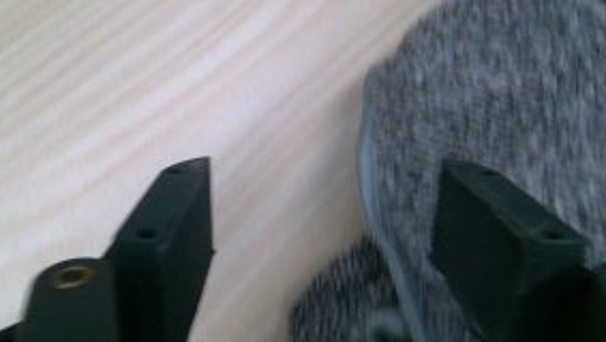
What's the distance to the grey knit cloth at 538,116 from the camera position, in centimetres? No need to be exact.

11

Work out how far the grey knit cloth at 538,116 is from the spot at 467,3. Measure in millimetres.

36

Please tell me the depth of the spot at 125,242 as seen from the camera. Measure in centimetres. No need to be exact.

7

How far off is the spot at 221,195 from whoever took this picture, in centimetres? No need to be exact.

16

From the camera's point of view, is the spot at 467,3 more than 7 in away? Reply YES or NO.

NO

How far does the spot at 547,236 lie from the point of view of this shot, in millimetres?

68

